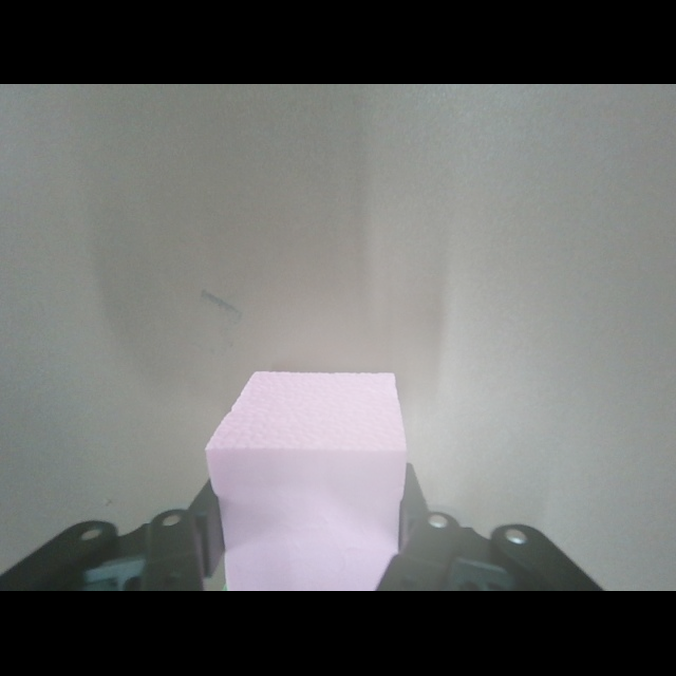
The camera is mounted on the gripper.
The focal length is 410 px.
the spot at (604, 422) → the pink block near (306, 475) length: 13.3 cm
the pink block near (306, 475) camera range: 11.8 cm
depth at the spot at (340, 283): 16.8 cm
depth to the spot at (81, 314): 18.0 cm
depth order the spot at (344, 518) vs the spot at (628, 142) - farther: The spot at (628, 142)
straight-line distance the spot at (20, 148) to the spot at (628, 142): 23.7 cm
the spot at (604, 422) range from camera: 17.2 cm
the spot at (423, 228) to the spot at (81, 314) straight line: 15.2 cm
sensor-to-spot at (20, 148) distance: 16.6 cm
